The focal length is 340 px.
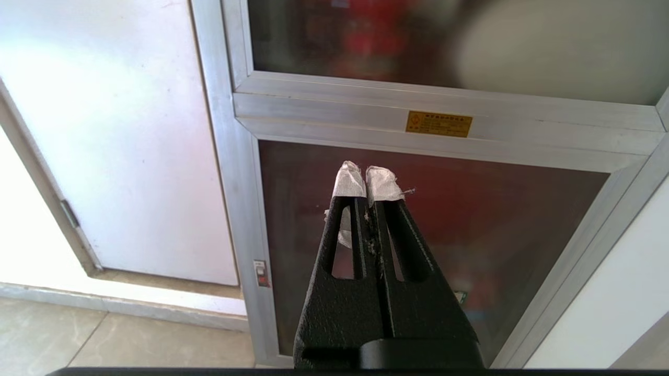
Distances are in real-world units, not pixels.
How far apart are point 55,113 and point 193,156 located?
1.167ft

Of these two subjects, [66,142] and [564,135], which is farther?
[66,142]

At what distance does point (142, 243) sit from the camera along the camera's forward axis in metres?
1.091

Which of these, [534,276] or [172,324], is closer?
[534,276]

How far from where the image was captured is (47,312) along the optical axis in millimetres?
1276

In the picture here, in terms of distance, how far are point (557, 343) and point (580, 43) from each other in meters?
0.611

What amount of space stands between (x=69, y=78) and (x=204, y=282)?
733 mm

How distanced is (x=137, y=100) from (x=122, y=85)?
42 mm

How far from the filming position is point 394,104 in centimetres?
50.0

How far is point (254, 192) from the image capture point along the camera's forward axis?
0.621 m

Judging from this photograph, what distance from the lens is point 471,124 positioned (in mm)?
499

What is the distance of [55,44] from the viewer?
0.731m

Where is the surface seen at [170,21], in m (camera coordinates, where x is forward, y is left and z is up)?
(0.675, 0.331, 0.345)

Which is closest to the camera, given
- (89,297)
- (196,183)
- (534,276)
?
(534,276)

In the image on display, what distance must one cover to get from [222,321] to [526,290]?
1015 mm

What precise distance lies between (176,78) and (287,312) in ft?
1.997

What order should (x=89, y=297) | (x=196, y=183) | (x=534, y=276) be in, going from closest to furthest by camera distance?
1. (x=534, y=276)
2. (x=196, y=183)
3. (x=89, y=297)

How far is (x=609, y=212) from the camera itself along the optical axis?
1.781 ft

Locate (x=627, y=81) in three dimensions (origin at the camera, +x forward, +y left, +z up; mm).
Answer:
(451, -408, 150)

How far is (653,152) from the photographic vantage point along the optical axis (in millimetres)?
473

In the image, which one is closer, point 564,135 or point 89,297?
point 564,135

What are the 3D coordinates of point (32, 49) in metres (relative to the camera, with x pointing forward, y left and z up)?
(0.744, 0.674, 0.317)

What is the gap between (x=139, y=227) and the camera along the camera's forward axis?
3.447 ft
